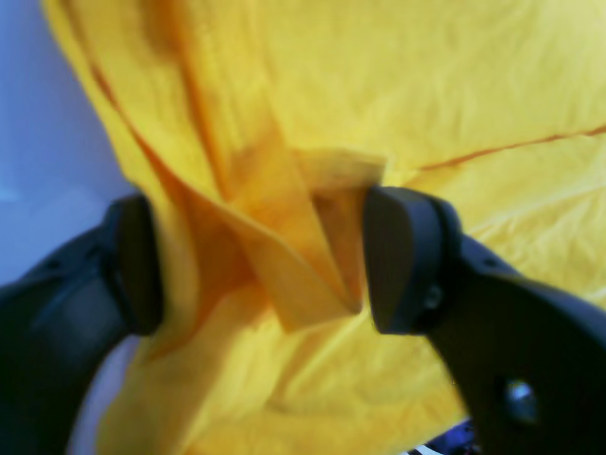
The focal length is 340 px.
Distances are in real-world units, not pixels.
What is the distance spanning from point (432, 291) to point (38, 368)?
3.25 inches

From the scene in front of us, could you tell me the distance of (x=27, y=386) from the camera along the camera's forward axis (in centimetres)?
5.6

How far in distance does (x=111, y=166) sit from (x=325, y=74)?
7.5cm

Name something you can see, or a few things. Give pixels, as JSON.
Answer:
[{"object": "hem", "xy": [271, 253]}]

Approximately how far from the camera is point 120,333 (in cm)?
8.1

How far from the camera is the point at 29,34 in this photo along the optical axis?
95mm

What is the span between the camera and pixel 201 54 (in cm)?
9.6

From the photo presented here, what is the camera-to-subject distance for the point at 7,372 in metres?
0.053

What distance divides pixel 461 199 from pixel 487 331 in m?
0.084

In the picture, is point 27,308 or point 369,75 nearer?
point 27,308

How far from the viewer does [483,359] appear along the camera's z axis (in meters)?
0.073

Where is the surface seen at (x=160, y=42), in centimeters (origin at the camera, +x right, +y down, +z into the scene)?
(-4.0, -5.1, 9.3)

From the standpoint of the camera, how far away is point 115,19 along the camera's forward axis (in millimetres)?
92

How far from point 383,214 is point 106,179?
3.28 inches

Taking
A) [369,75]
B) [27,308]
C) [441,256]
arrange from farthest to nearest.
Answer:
[369,75] → [441,256] → [27,308]

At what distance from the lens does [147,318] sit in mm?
87

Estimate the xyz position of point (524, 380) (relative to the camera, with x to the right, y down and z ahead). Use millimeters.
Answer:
(40, 28, 65)
